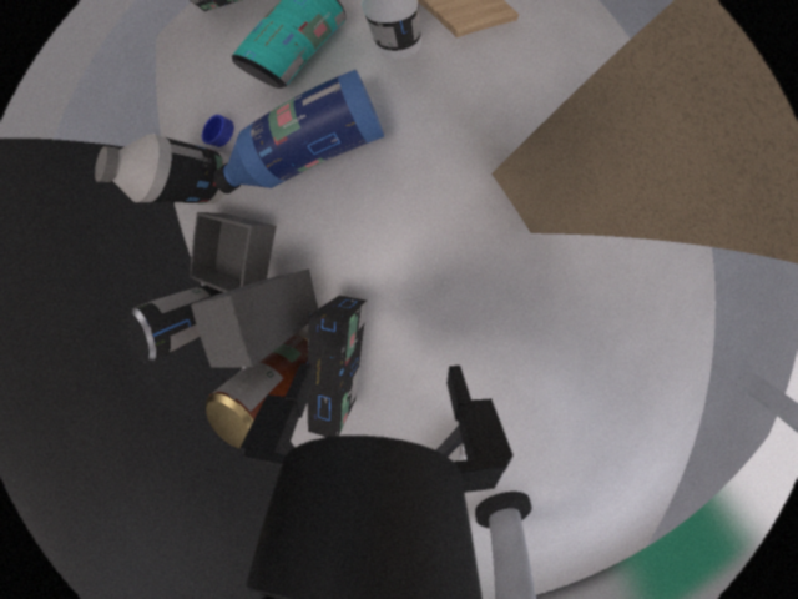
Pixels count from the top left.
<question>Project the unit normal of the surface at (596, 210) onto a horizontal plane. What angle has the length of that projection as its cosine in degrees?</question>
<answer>0</answer>
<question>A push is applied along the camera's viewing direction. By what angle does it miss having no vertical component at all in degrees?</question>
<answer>75</answer>
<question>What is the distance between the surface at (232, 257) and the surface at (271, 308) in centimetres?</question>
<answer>13.5</answer>
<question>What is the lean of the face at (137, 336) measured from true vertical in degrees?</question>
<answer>90</answer>
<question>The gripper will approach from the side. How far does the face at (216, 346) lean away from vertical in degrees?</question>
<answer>90</answer>
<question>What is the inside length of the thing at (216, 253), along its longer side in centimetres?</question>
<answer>7.6</answer>
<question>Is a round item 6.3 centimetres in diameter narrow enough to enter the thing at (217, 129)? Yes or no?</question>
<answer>No</answer>
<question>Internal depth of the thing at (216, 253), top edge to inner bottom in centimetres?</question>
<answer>4.1</answer>
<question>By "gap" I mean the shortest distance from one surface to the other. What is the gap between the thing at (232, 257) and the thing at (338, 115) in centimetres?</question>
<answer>2.4</answer>
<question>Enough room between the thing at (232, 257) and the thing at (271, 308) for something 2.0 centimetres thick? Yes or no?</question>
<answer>No</answer>
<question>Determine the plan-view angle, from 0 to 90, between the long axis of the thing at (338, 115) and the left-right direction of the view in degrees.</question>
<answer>19</answer>
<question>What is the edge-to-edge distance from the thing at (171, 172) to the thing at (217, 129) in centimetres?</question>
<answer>0.6</answer>
